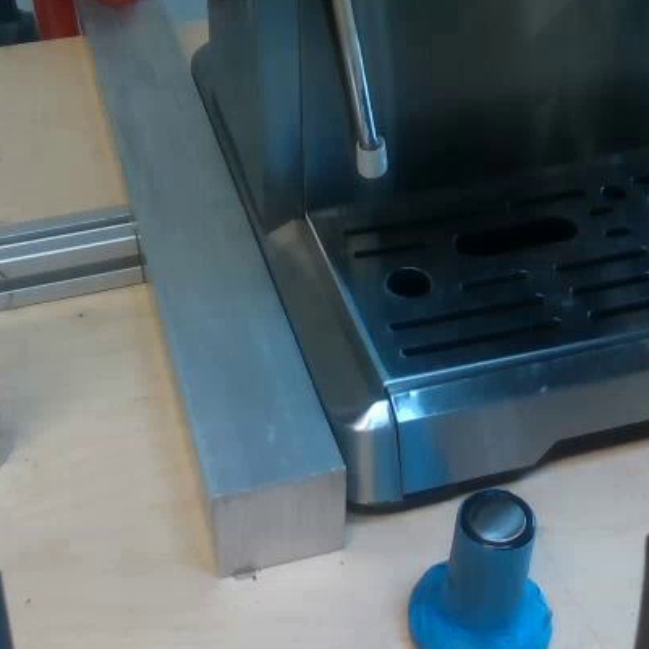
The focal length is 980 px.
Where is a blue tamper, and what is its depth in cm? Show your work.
Location: (483, 606)
Edge pixels: (413, 589), (539, 589)
Size in the image = 539 - 413 = 126 px
Physical size ≈ 4.4 cm
Distance = focal length · physical size / size in the image = 980 · 4.4 / 126 = 34.2 cm
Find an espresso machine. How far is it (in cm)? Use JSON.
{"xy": [538, 387], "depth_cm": 37.3}
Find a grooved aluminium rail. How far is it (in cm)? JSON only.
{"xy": [36, 259], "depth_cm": 47.9}
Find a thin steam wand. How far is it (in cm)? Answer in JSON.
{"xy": [355, 81], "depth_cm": 39.4}
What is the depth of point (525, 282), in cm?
40.5
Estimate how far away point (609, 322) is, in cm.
38.9
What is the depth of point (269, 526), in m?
0.36
